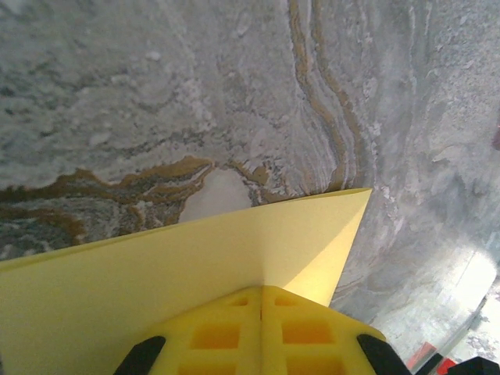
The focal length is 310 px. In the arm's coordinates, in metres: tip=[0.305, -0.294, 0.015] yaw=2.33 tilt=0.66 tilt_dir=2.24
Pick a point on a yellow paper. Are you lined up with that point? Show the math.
Yellow paper: at (79, 304)
Going straight down, the gripper lands at: (256, 301)
Error right in the image ≈ -0.042 m
Error up in the image ≈ 0.030 m
Image right, in the arm's axes = (cos(yaw), sin(yaw)) = (cos(2.33), sin(2.33)) = (-0.688, 0.725)
Image up, in the arm's axes = (-sin(yaw), cos(yaw)) = (-0.725, -0.688)
Move = error right · image right + error up · image up = -0.042 · (-0.688, 0.725) + 0.030 · (-0.725, -0.688) = (0.007, -0.051) m
Target = tip + move = (0.305, -0.294) + (0.007, -0.051) = (0.312, -0.345) m
Distance to move = √(0.007² + (-0.051)²) = 0.051 m
Lined up (within 0.02 m)? 0.051 ≥ 0.02, so no
